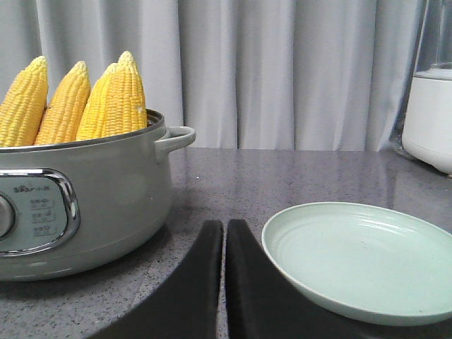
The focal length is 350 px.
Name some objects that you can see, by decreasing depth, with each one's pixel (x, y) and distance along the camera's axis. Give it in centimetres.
1. white curtain: [333, 75], 76.0 cm
2. white kitchen appliance: [426, 135], 63.7 cm
3. yellow corn cob: [60, 123], 43.1 cm
4. yellow corn cob: [91, 126], 42.5 cm
5. yellow corn cob: [22, 109], 41.5 cm
6. yellow corn cob: [125, 100], 40.7 cm
7. light green plate: [367, 263], 35.1 cm
8. gray slow cooker: [68, 208], 29.5 cm

